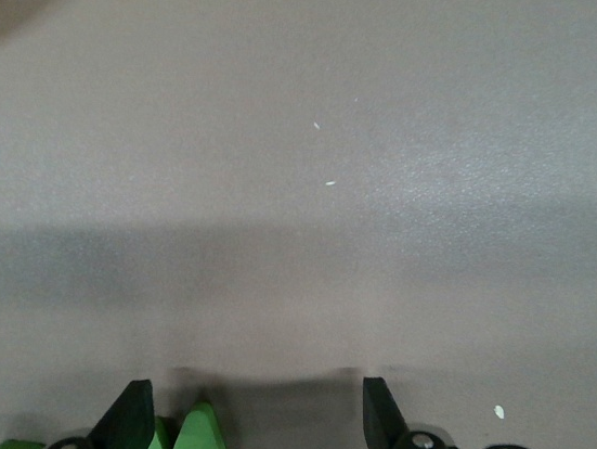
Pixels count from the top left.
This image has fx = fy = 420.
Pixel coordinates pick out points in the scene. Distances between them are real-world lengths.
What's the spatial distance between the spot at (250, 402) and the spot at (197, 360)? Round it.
The straight-line distance between the spot at (250, 402) and the spot at (197, 360) is 1 in.

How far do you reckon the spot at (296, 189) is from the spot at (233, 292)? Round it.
From the spot at (296, 189) to the spot at (233, 292) it is 2 in.

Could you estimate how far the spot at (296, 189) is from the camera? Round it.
Along the camera's viewing axis, the spot at (296, 189) is 6 in out.

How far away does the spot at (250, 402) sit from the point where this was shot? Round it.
The camera's distance to the spot at (250, 402) comes out to 6 in.

